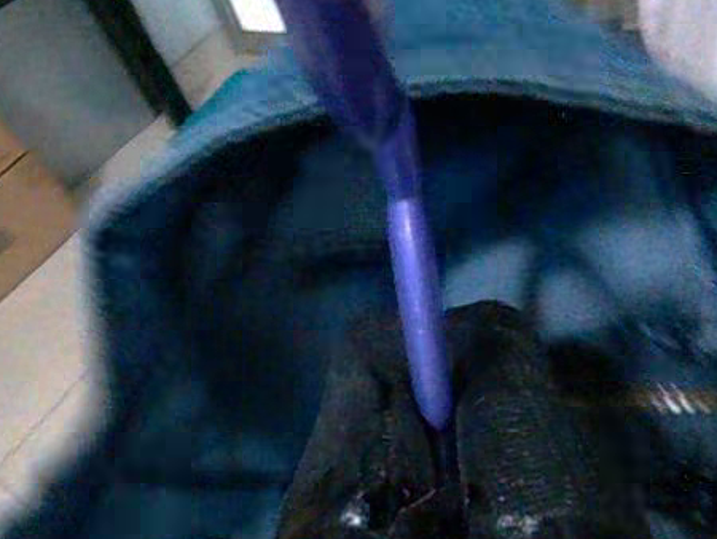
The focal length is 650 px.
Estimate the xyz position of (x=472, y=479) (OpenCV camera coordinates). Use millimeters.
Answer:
(11, 20, 60)

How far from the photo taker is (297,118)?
0.103 metres

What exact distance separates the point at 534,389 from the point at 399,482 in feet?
0.056

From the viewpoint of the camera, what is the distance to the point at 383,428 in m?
0.066

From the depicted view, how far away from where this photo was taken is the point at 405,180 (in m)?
0.072

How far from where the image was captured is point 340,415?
0.070 metres

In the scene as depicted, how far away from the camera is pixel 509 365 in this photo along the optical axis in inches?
2.71

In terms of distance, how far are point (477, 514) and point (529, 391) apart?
0.57 inches

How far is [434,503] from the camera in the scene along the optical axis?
0.208ft

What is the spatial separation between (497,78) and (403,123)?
0.107 feet

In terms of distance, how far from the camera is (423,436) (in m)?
0.069

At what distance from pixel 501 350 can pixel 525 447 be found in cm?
1.4

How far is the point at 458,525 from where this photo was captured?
65 mm

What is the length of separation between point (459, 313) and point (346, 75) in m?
0.034

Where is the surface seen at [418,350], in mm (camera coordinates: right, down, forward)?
(7, 9, 71)

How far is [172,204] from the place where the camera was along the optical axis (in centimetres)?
12.0

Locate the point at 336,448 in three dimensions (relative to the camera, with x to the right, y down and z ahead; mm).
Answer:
(-2, 18, 66)

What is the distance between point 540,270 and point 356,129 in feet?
0.319
